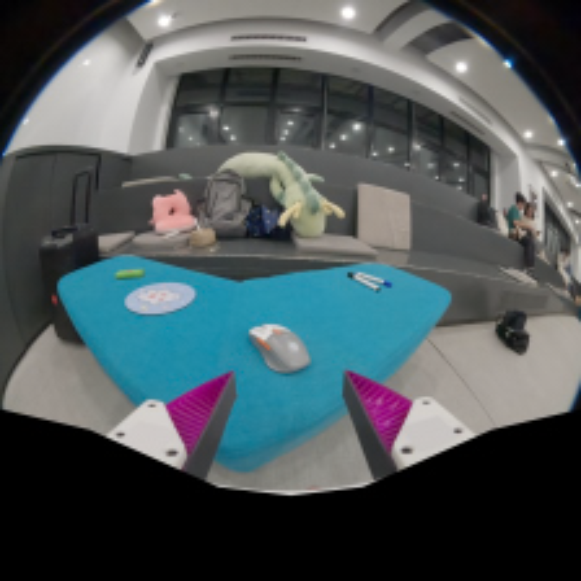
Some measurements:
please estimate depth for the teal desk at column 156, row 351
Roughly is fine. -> About 333 mm.
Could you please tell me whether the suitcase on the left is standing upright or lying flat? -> Standing upright.
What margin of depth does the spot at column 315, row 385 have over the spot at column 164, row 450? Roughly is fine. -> About 253 mm.
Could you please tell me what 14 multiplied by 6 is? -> 14 multiplied by 6 is 84.
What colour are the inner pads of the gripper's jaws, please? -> The inner pads of the gripper's jaws are magenta.
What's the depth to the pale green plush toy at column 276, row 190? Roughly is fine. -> About 1390 mm.
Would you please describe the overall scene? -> The view shows an indoor lounge with tiered seating, large dark windows and ceiling lights. A few small items rest on a padded surface in the foreground, between the two jaws of a gripper. Bags and soft items sit on the seating behind, and people can be seen off to the right.
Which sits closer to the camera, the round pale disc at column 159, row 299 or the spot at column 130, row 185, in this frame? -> The round pale disc at column 159, row 299.
